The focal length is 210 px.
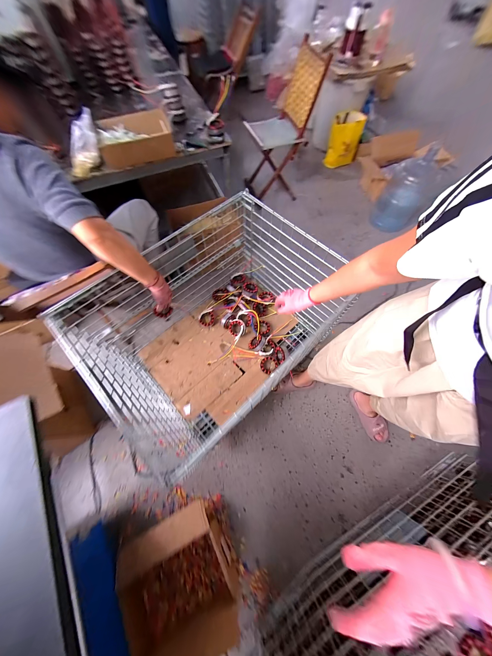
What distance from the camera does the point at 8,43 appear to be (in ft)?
3.031

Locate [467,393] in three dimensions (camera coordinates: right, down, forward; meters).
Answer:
(0.407, 0.121, 0.385)

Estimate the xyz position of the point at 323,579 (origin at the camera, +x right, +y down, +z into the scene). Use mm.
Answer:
(253, 823, 684)

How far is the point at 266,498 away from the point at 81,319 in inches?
41.58

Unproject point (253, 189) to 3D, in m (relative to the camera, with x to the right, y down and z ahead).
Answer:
(0.061, -1.100, 1.666)

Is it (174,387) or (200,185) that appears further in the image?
(200,185)

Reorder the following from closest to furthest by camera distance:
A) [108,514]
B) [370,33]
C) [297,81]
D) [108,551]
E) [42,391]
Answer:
[42,391] < [108,551] < [108,514] < [297,81] < [370,33]

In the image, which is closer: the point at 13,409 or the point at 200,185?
the point at 13,409

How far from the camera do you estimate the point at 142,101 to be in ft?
4.058

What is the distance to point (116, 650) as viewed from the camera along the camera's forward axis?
0.638 m

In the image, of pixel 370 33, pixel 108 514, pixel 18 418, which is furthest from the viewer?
pixel 370 33

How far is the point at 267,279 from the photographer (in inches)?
43.07

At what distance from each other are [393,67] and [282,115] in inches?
36.53

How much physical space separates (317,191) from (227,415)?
68.93 inches

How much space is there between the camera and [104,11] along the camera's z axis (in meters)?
1.370

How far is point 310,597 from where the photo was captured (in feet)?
2.182

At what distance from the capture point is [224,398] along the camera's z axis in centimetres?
96.8

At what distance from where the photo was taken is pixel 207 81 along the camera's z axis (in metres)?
1.825

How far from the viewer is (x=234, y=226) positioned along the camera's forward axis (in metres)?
0.925

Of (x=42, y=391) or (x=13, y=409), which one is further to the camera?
(x=42, y=391)

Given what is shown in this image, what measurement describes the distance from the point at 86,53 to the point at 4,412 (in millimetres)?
1837

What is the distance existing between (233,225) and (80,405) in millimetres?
1120

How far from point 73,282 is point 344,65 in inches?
85.62
